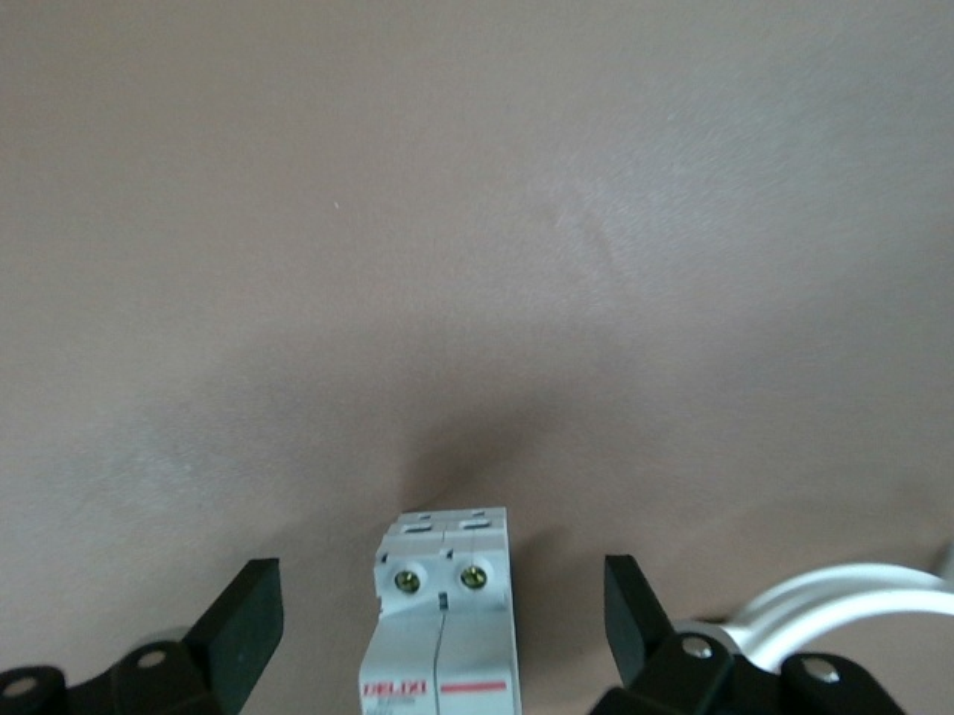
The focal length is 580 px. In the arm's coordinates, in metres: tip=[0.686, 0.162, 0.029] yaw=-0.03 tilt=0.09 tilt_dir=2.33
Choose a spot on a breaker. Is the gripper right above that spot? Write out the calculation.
Breaker: at (444, 611)
Going straight down, the gripper lands at: (442, 569)
Error right in the picture ~ 0.002 m
Error up in the picture ~ -0.007 m
Picture right, in the arm's axes = (cos(yaw), sin(yaw)) = (cos(-0.03), sin(-0.03)) = (1.000, -0.030)
Picture up, in the arm's axes = (-sin(yaw), cos(yaw)) = (0.030, 1.000)
Move = error right * picture right + error up * picture up = 0.002 * (1.000, -0.030) + (-0.007) * (0.030, 1.000) = (0.002, -0.007) m
Target = tip + move = (0.686, 0.162) + (0.002, -0.007) = (0.688, 0.155) m
Length of the move = sqrt(0.002**2 + (-0.007)**2) = 0.007 m
Lined up (within 0.02 m)? 0.007 < 0.02, so yes
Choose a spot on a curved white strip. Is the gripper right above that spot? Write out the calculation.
Curved white strip: at (850, 604)
Going straight down, the gripper lands at: (442, 569)
Error right in the picture ~ 0.127 m
Error up in the picture ~ -0.019 m
Picture right, in the arm's axes = (cos(yaw), sin(yaw)) = (cos(-0.03), sin(-0.03)) = (1.000, -0.030)
Picture up, in the arm's axes = (-sin(yaw), cos(yaw)) = (0.030, 1.000)
Move = error right * picture right + error up * picture up = 0.127 * (1.000, -0.030) + (-0.019) * (0.030, 1.000) = (0.126, -0.023) m
Target = tip + move = (0.686, 0.162) + (0.126, -0.023) = (0.812, 0.139) m
Length of the move = sqrt(0.126**2 + (-0.023)**2) = 0.128 m
Lined up (within 0.02 m)? 0.128 >= 0.02, so no
